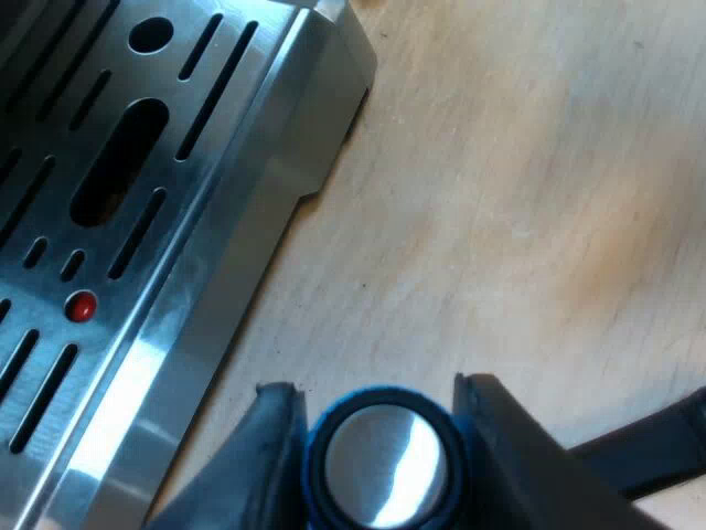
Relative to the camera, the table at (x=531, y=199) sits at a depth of 0.281 m.
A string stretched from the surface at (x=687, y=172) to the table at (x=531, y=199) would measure 0.064 m.
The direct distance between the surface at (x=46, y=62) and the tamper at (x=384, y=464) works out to 0.244 m.
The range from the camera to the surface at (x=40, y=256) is 0.233 m.
